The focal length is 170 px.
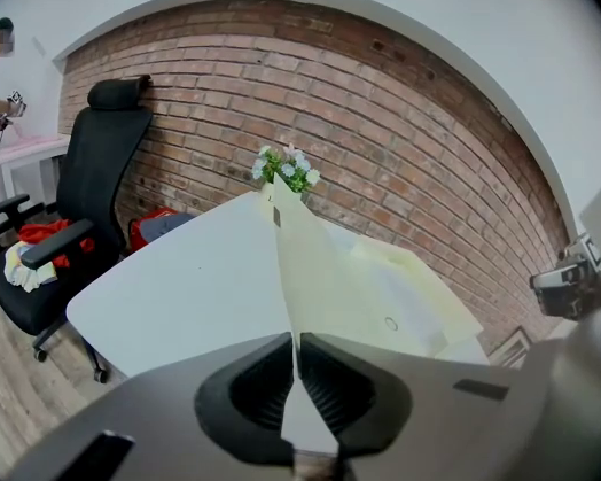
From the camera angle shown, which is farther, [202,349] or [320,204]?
[320,204]

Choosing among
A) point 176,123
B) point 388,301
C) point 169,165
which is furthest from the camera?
point 169,165

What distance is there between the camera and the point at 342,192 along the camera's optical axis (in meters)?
0.587

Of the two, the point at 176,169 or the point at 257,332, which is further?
the point at 176,169

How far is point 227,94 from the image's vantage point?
1.580 ft

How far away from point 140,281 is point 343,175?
594 millimetres

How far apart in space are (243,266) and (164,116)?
0.772m

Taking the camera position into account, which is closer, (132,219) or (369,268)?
(369,268)

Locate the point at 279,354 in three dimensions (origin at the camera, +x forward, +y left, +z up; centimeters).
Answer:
(8.1, 1.1, -6.0)

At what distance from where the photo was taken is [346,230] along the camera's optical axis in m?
0.639

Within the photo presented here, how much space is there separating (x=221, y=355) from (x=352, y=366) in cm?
6.2

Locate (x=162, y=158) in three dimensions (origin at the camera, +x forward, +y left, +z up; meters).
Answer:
(0.591, 0.592, 0.365)

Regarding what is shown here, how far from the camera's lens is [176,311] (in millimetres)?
158

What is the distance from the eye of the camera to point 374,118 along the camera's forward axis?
476 mm

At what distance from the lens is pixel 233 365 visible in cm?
6.2

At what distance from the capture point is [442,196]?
21.24 inches

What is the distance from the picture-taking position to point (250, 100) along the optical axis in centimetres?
48.8

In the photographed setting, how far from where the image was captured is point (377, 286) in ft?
1.223

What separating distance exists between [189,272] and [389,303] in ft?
1.218

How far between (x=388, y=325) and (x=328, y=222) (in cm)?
42.3

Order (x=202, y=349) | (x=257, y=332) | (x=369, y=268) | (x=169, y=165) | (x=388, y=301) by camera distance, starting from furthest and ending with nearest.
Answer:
1. (x=169, y=165)
2. (x=369, y=268)
3. (x=388, y=301)
4. (x=257, y=332)
5. (x=202, y=349)

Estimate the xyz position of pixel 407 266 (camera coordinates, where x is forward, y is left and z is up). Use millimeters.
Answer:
(530, -361, -85)

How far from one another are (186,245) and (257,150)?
0.446m
